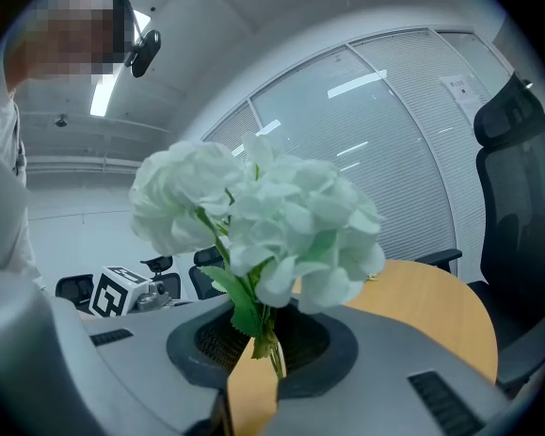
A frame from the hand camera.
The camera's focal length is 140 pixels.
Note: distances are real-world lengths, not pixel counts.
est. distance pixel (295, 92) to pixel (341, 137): 59.6 cm
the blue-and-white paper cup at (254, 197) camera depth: can't see any blue-and-white paper cup
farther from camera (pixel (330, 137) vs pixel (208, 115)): pixel (208, 115)
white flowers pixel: (264, 213)
